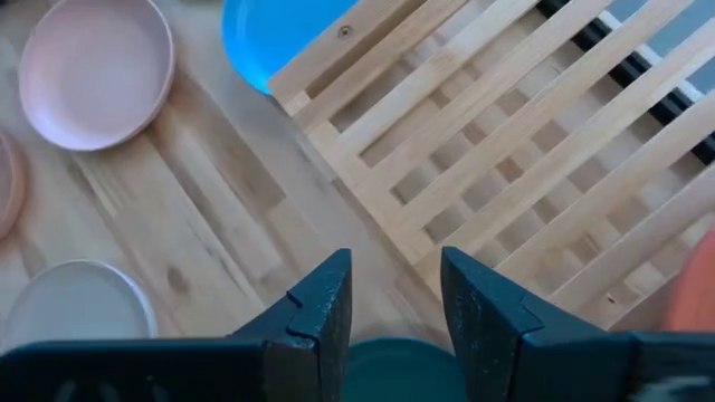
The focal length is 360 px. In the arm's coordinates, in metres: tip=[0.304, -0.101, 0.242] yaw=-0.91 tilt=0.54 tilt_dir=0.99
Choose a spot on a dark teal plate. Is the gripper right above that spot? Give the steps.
Dark teal plate: at (400, 369)
Spot straight below the gripper: (415, 261)
Error right in the image: about -0.024 m
Error up in the image: about -0.101 m
Image right, in the arm's axes = (cos(yaw), sin(yaw)) = (cos(-0.91), sin(-0.91)) = (0.614, -0.790)
Image up, in the arm's axes = (-sin(yaw), cos(yaw)) = (0.790, 0.614)
Move = error right * image right + error up * image up = -0.024 * (0.614, -0.790) + (-0.101) * (0.790, 0.614) = (-0.095, -0.043) m
New position = tip + move = (0.304, -0.101) + (-0.095, -0.043) = (0.209, -0.144) m
Length of the move = sqrt((-0.095)^2 + (-0.043)^2) = 0.104 m
Lined up (within 0.02 m)? 0.104 >= 0.02, so no
